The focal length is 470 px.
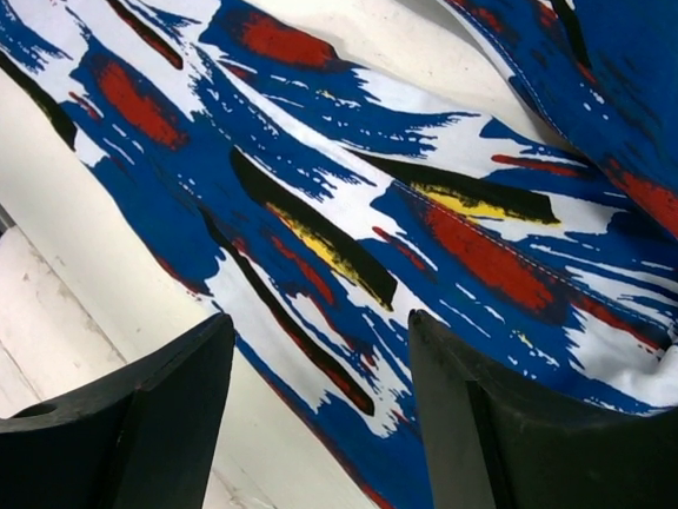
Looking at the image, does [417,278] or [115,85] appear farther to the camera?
[115,85]

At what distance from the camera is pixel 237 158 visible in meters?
0.322

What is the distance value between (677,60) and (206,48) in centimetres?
28.3

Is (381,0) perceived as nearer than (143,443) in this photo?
No

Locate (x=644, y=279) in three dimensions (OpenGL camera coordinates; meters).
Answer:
(0.153, -0.013, -0.232)

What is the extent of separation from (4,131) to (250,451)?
0.363 meters

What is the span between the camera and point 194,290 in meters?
0.343

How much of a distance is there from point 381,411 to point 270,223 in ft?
0.467

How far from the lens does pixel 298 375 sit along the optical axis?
0.311 metres

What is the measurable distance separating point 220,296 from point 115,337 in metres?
0.111

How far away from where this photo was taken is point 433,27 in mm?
278

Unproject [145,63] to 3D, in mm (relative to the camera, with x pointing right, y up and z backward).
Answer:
(-149, 147, -357)

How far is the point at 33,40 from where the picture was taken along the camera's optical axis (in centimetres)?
40.2

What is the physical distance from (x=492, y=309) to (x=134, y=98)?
30.6 centimetres

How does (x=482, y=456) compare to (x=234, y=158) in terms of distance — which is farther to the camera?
(x=234, y=158)

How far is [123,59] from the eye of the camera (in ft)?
1.201

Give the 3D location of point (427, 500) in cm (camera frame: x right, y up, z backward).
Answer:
(5.3, -14.7, -27.5)

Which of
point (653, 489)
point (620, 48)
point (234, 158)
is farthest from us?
point (234, 158)

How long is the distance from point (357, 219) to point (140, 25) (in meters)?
0.235

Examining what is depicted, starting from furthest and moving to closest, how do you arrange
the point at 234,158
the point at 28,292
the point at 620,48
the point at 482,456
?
1. the point at 28,292
2. the point at 234,158
3. the point at 620,48
4. the point at 482,456

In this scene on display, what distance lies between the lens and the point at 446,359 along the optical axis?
10.0cm

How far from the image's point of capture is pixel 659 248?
8.95 inches

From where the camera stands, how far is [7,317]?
42.3cm
